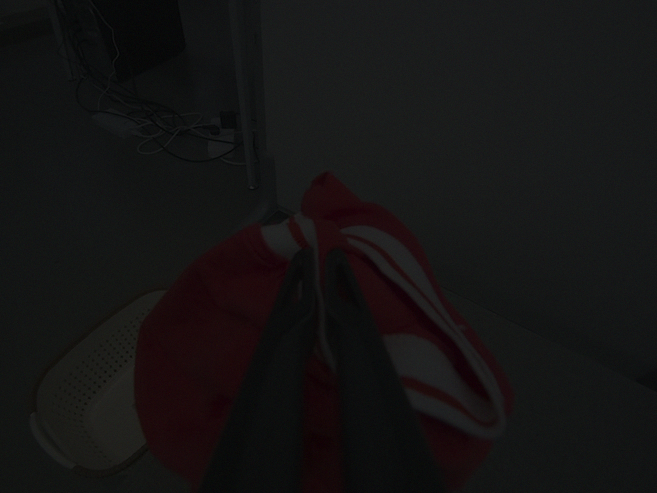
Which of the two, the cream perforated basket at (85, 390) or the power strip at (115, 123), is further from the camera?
power strip
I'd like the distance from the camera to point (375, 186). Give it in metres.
0.722
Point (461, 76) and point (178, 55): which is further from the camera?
point (178, 55)
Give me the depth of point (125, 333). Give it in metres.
0.611
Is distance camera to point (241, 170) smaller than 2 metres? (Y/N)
Y
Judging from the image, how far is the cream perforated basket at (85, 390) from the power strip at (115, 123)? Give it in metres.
1.037
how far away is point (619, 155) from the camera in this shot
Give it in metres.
0.456
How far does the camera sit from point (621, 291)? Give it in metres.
0.573
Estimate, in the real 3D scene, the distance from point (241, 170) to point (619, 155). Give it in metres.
0.968
